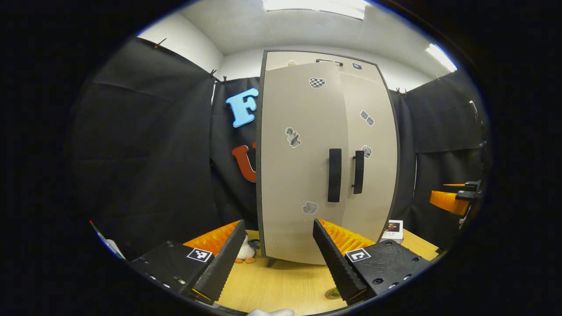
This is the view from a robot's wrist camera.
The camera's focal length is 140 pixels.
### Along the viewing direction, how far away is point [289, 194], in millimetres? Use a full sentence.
In camera coordinates, point [289, 194] has a depth of 402 mm.

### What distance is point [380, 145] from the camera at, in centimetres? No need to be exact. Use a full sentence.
In camera coordinates, point [380, 145] has a depth of 38 cm.

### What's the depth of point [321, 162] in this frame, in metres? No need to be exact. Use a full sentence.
The camera is separated from point [321, 162] by 0.37 m.

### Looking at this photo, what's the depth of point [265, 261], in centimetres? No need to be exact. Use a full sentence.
In this image, the depth of point [265, 261] is roughly 56 cm.

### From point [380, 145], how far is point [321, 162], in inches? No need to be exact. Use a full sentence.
The straight-line distance between point [380, 145] and point [321, 162] is 9 in.

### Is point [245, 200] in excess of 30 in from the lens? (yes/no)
Yes

